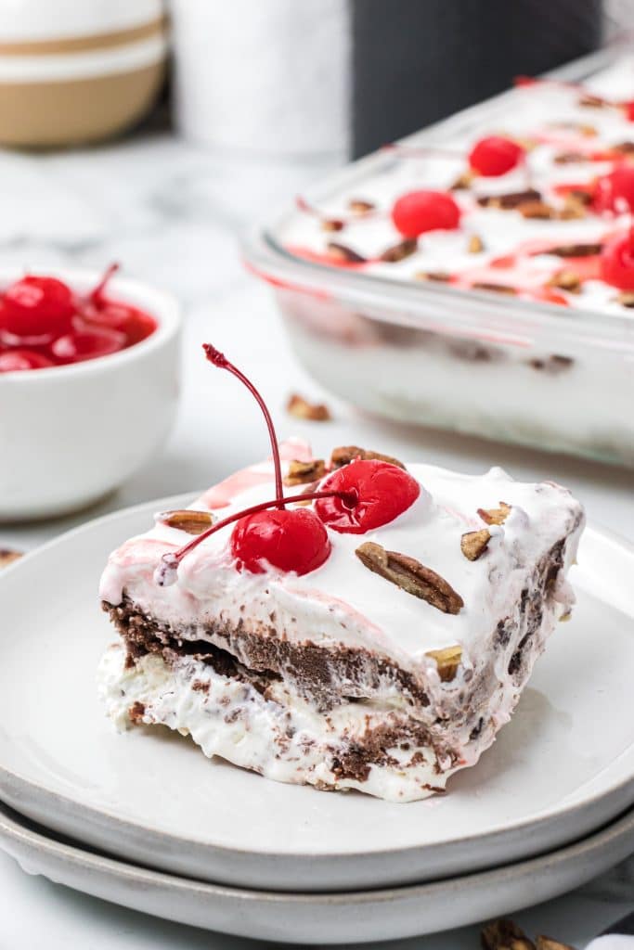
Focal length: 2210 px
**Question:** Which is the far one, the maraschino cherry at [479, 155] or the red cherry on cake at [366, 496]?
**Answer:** the maraschino cherry

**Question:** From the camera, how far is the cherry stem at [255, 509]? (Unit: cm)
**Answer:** 45.5cm

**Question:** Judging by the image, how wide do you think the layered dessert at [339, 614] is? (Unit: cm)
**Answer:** 9.4cm

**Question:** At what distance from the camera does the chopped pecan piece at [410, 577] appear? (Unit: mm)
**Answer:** 439mm

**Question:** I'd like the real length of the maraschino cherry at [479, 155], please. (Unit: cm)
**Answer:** 4.4cm

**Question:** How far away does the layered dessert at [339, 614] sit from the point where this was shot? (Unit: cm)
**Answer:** 43.3cm

